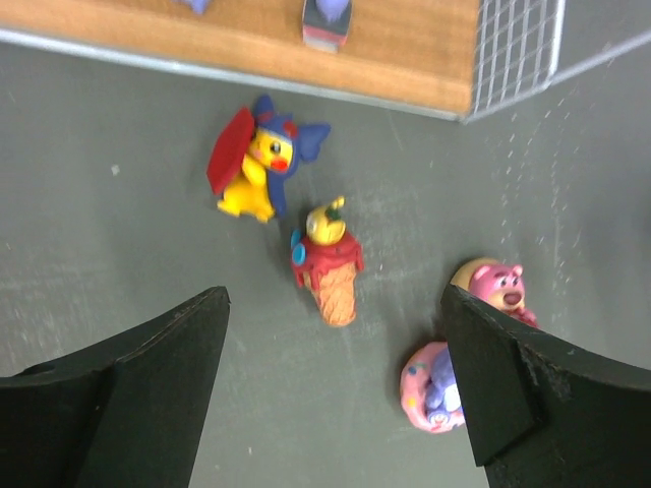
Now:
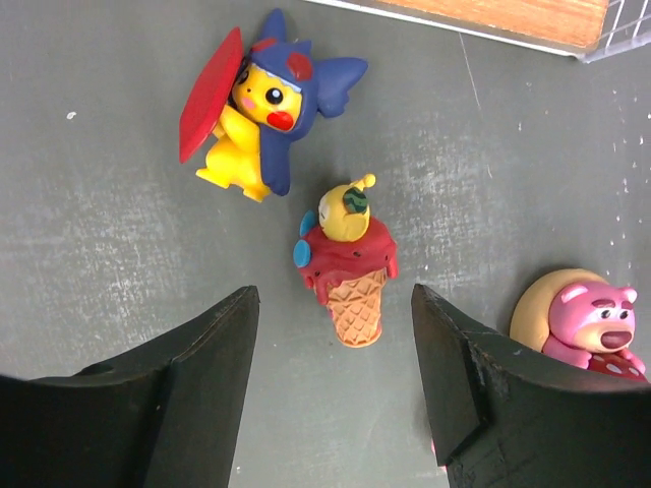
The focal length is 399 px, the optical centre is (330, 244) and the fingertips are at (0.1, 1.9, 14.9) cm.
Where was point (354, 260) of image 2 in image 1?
[336, 256]
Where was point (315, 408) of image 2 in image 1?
[309, 387]
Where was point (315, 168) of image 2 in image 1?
[297, 199]
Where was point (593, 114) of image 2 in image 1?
[475, 155]
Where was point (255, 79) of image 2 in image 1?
[262, 138]
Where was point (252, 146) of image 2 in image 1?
[262, 182]
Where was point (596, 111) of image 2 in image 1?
[477, 153]
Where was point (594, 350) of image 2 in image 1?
[501, 307]
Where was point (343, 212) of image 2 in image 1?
[326, 222]
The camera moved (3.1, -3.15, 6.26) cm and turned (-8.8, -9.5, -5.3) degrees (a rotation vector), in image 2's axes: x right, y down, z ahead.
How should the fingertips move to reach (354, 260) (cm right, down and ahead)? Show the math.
Match in image 1: (336, 256)
Lens distortion: small
With the camera's turn undone = (336, 256) rotated by (8.8, 9.5, 5.3) degrees = (405, 198)
Parallax in y = 198 - 260 = -62 px
Pixels from centre = 198 - 244 = -46 px
Depth = (focal length · move down - pixels from centre · move ahead) / parallax = (399 · (-3.15) - (-46) · 6.26) / (-62) = (-1256.85 - (-287.96)) / (-62) = -968.89 / (-62) = 15.6 cm
Right of the camera = (x - centre x) · depth / focal length = (354 - 330) · 15.6 / 399 = 0.9 cm
Down from the camera = (y - centre y) · depth / focal length = (260 - 244) · 15.6 / 399 = 0.6 cm
From the fingertips = (right, down, depth) - fingertips = (0.9, 0.6, 15.6) - (0.1, 1.9, 14.9) = (0.8, -1.3, 0.7) cm
Would the fingertips close on that exact spot? maybe
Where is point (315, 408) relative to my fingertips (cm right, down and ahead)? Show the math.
Match in image 1: (309, 387)
Lens distortion: small
With the camera's turn undone = (309, 387) rotated by (8.8, 9.5, 5.3) degrees = (365, 322)
Parallax in y = 322 - 408 = -86 px
Pixels from centre = 322 - 244 = 78 px
Depth = (focal length · move down - pixels from centre · move ahead) / parallax = (399 · (-3.15) - 78 · 6.26) / (-86) = (-1256.85 - 488.28) / (-86) = -1745.13 / (-86) = 20.3 cm
Right of the camera = (x - centre x) · depth / focal length = (315 - 330) · 20.3 / 399 = -0.8 cm
Down from the camera = (y - centre y) · depth / focal length = (408 - 244) · 20.3 / 399 = 8.3 cm
From the fingertips = (right, down, depth) - fingertips = (-0.8, 8.3, 20.3) - (0.1, 1.9, 14.9) = (-0.9, 6.4, 5.4) cm
Would the fingertips close on that exact spot? no
